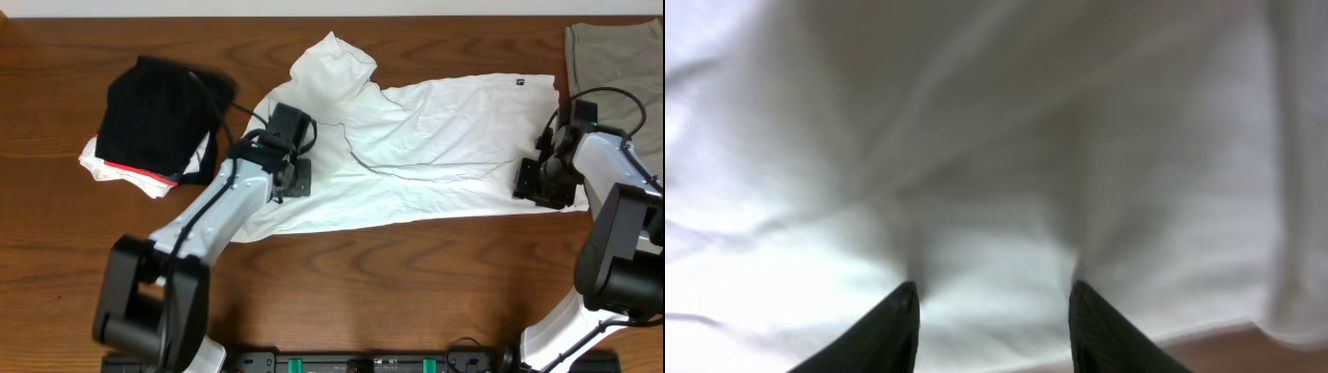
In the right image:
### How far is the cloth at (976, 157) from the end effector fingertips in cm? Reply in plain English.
Approximately 4.3 centimeters.

